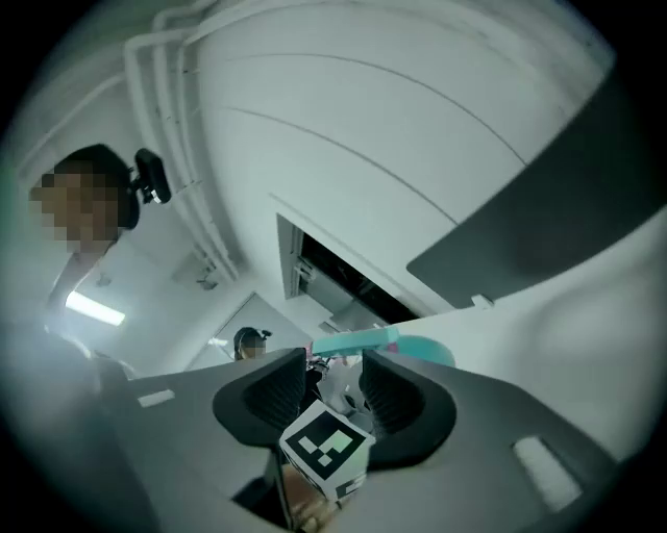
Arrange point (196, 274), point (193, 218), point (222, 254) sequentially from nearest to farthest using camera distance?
point (193, 218) → point (222, 254) → point (196, 274)

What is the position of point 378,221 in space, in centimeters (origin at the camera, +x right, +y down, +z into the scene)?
(19.1, -20.2, 63.8)

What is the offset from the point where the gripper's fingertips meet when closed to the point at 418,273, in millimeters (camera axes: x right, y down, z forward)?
(238, -41, 294)

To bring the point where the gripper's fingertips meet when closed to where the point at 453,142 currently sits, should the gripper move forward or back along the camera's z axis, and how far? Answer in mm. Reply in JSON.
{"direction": "forward", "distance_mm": 190}

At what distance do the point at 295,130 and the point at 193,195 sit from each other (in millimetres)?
1302

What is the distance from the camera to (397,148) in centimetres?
40.1

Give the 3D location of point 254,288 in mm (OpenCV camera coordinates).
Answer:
(-1419, 363, 2647)

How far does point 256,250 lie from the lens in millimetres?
1792

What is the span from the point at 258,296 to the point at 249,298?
169mm

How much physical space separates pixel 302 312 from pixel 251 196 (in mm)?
2138

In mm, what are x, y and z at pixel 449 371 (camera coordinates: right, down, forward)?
(61, 54, 63)

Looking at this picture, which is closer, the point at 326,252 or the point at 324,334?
the point at 326,252

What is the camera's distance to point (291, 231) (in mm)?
1306

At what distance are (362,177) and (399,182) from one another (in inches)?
5.65

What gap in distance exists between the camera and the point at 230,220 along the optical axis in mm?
1671

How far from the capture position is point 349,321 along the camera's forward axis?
3.704 feet

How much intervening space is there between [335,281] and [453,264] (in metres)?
1.387

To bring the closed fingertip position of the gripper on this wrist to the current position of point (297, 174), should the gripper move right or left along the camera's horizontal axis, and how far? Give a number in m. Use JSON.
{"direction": "left", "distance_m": 0.170}

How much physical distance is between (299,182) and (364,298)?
1.269 m

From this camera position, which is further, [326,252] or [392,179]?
[326,252]

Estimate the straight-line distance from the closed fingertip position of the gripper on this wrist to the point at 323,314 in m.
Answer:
2.805

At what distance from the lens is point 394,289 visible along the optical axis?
84.9cm

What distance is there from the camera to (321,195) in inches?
27.94

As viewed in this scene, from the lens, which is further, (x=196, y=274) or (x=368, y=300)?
(x=196, y=274)

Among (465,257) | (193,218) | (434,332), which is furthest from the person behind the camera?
(193,218)

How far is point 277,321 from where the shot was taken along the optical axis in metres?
2.552

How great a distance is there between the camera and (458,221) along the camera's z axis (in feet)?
1.467
